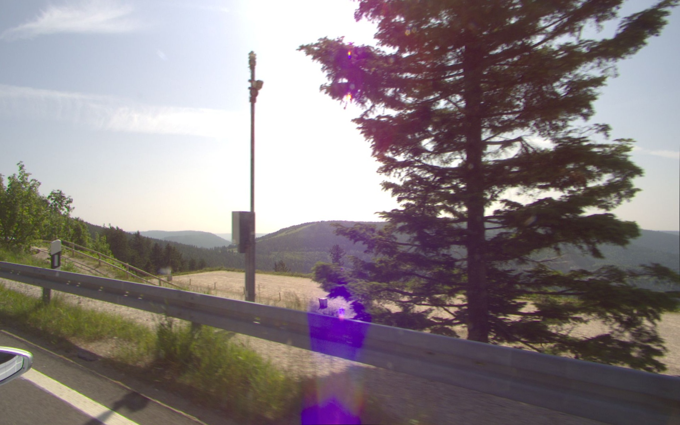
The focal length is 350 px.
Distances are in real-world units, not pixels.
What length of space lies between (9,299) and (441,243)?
8255 mm

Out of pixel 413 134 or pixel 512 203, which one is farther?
pixel 512 203

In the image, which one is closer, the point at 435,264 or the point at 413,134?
the point at 413,134

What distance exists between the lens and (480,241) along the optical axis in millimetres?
6574

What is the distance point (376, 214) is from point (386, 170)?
6.02 feet

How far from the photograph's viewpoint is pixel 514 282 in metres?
7.27

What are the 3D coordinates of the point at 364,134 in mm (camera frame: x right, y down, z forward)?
(426, -1411, 6046)

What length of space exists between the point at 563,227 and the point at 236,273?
73892 mm

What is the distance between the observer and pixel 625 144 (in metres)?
6.56

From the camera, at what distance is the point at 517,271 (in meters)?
7.29

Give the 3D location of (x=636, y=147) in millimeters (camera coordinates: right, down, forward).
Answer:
(5512, -1270, 6464)

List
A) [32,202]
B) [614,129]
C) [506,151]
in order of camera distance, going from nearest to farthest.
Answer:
[614,129] → [506,151] → [32,202]

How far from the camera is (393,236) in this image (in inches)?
336

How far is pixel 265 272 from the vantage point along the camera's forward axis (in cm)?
7228

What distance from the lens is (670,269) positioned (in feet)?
16.8

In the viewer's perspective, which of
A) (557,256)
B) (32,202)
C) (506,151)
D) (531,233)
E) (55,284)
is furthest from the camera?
(32,202)

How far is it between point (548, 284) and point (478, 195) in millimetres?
3095

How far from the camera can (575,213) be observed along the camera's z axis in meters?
4.65

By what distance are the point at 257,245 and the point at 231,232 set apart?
0.73 m

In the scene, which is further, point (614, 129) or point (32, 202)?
point (32, 202)

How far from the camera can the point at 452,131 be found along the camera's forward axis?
6.22m

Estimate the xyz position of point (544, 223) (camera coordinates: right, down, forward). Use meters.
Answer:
(2.73, 0.06, 4.64)

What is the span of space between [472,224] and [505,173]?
1.05m
